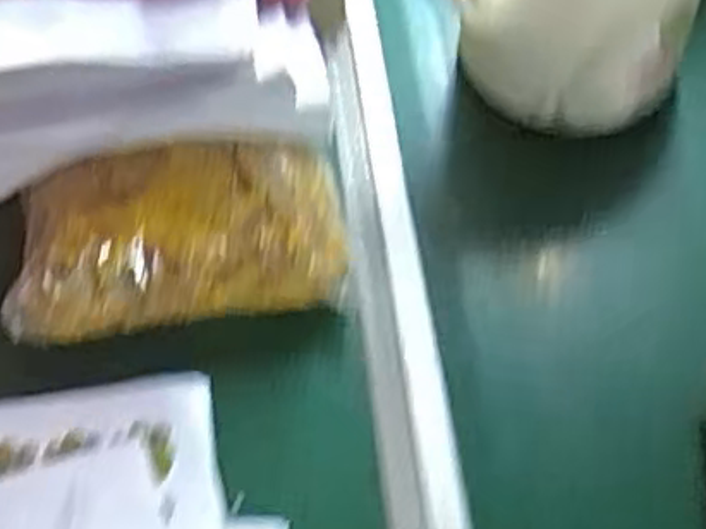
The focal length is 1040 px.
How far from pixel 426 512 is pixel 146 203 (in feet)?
0.728

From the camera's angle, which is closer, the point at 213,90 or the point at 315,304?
the point at 213,90

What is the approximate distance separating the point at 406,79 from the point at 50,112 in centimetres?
39.4

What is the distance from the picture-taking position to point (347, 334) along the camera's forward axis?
581 mm

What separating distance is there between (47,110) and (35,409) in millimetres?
166

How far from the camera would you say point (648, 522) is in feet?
1.990

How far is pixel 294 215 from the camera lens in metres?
0.572

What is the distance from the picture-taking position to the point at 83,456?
560 mm

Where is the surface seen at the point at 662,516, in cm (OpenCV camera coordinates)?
(17.6, 14.3, 60.4)

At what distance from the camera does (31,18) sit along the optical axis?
56.4 centimetres

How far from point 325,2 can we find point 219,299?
0.221 metres

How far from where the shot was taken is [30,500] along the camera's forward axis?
0.546 metres

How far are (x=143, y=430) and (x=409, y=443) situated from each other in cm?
14.4

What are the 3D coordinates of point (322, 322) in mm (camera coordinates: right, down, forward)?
(-18, 32, 586)

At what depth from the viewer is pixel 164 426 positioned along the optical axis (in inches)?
22.19

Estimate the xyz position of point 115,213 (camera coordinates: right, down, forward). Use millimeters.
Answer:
(-125, -27, 539)

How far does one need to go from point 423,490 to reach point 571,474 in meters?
0.129

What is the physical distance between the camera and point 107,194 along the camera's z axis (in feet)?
1.838

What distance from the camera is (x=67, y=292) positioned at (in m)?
0.555

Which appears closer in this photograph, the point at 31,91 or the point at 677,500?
the point at 31,91
